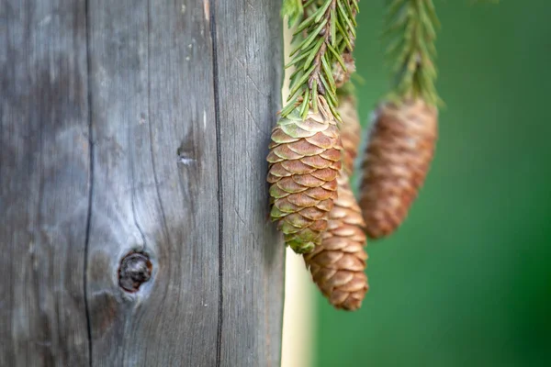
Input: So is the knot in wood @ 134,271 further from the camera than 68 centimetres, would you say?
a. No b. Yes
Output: a
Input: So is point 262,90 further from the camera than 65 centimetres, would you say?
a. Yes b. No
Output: b
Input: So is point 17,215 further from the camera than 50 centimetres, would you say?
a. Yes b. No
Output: b
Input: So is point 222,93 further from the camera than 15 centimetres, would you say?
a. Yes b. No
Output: a
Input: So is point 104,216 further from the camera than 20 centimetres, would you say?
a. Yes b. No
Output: a
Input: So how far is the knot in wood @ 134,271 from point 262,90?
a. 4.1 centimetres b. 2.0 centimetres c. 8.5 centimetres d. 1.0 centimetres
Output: c
